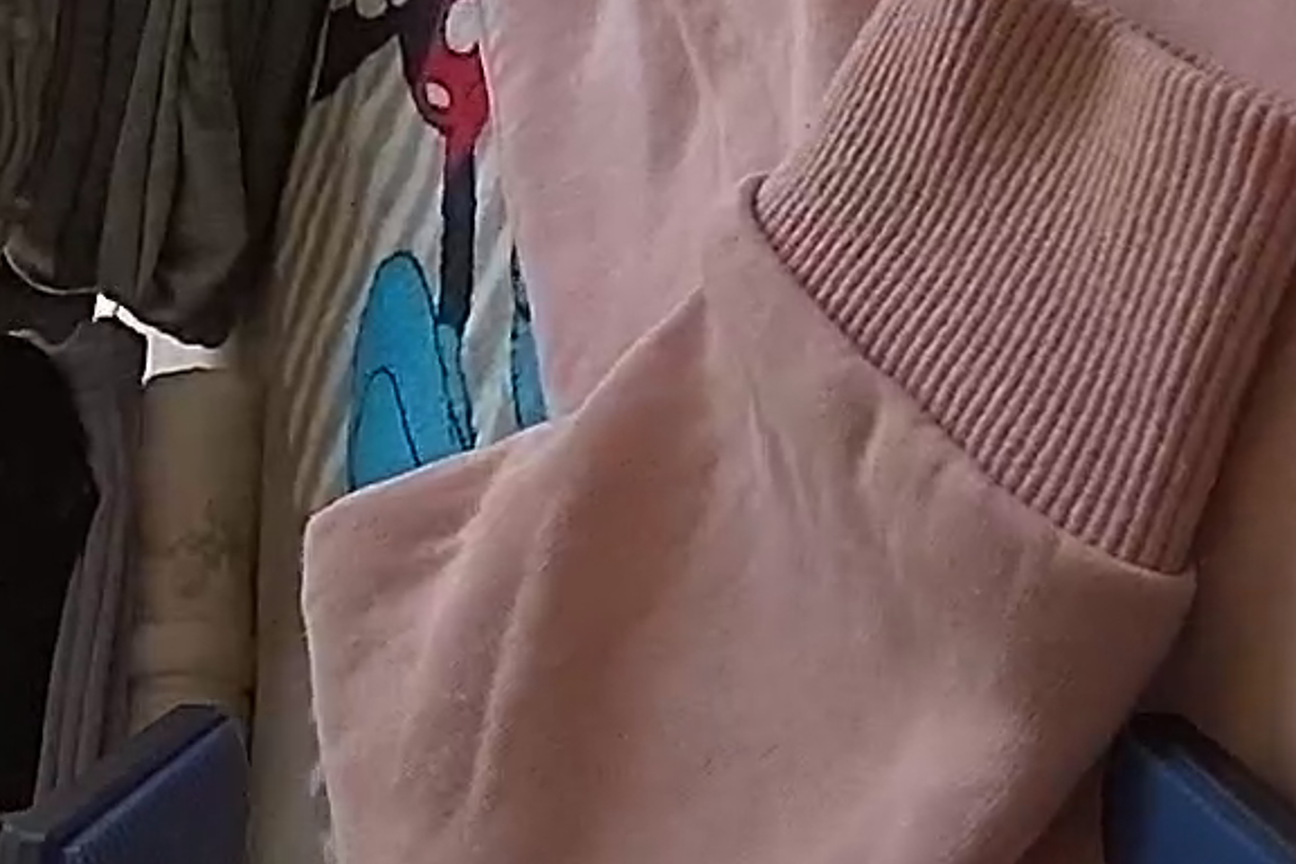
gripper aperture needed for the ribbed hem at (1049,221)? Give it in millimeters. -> Around 41 mm, I'd say.
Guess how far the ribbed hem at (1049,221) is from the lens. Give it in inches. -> About 6 in from the camera.
